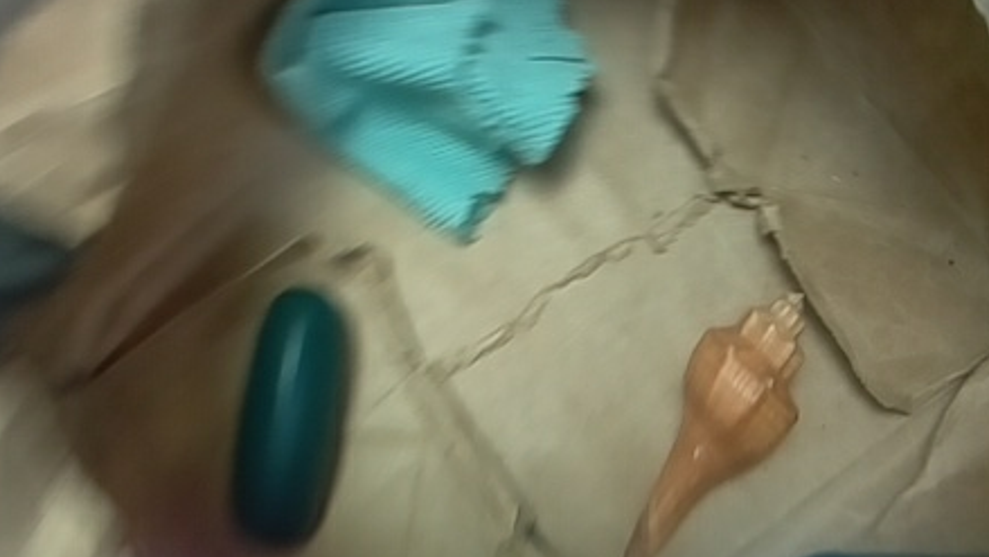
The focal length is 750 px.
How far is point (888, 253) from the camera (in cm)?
21.2
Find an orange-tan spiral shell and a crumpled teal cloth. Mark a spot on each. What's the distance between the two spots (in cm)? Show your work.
Orange-tan spiral shell: at (726, 422), depth ≈ 19.2 cm
Crumpled teal cloth: at (442, 55), depth ≈ 19.0 cm
Offset in the image plane ≈ 12.0 cm
Depth offset = 19.2 - 19.0 = 0.2 cm
Total distance = √(offset in the image plane² + depth offset²) = √(12.0² + 0.2²) = 12.0 cm
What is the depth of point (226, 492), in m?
0.22
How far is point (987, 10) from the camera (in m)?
0.13
